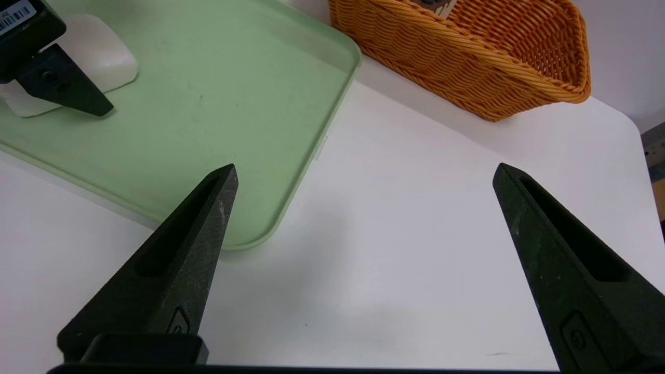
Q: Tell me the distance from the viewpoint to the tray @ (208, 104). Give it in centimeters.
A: 28.5 cm
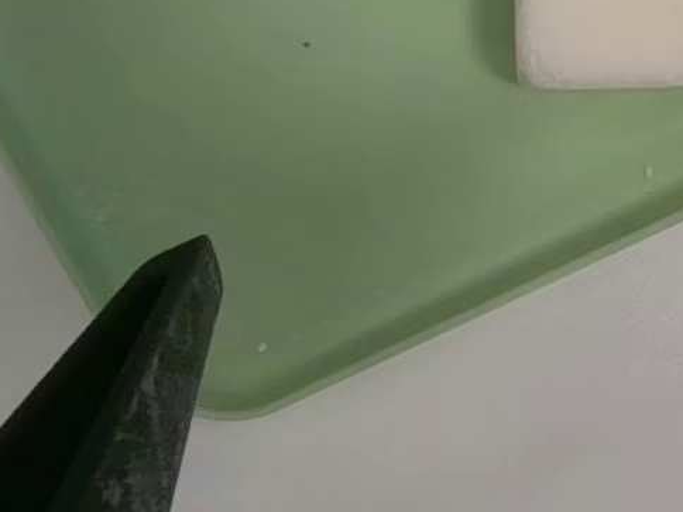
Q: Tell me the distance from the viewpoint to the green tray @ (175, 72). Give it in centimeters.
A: 26.2 cm
